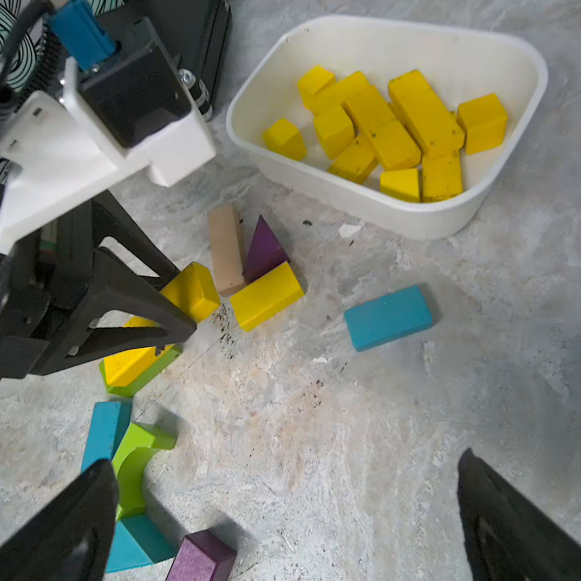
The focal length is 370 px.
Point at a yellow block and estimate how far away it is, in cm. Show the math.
Pixel: (274, 291)
Endpoints: (235, 316), (295, 277)
Size in pixels = sqrt((295 - 235)**2 + (316 - 277)**2) = 72 px
Real size ~ 6.0 cm
Depth = focal length * real size / size in pixels = 370 * 6.0 / 72 = 30.8 cm
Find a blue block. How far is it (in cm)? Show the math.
Pixel: (382, 320)
Endpoints: (348, 332), (426, 304)
Size in pixels = sqrt((426 - 348)**2 + (332 - 304)**2) = 83 px
Real size ~ 6.0 cm
Depth = focal length * real size / size in pixels = 370 * 6.0 / 83 = 26.7 cm
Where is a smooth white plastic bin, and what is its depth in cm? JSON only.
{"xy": [472, 63], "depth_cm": 30.8}
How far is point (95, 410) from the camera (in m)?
0.320
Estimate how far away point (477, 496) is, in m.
0.086
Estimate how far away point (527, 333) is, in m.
0.254
